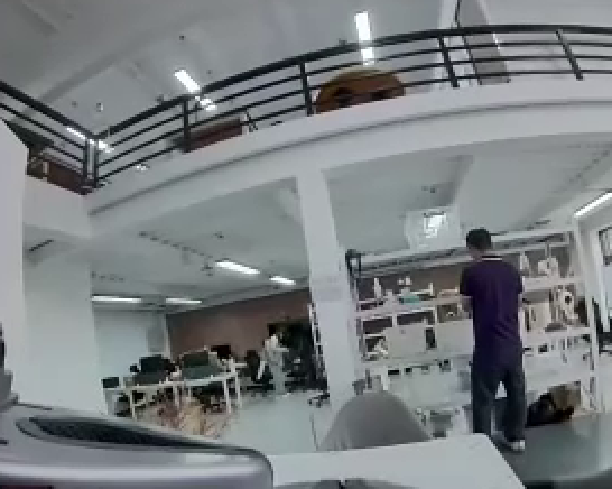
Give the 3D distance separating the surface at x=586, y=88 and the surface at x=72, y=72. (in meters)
6.54 m.
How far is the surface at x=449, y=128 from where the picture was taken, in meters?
2.74 m.
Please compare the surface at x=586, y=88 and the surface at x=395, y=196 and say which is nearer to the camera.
The surface at x=586, y=88.
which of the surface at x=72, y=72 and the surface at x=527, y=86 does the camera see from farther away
The surface at x=72, y=72.
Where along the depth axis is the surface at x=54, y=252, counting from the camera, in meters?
3.65 m.
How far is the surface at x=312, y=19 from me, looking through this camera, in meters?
5.48 m.
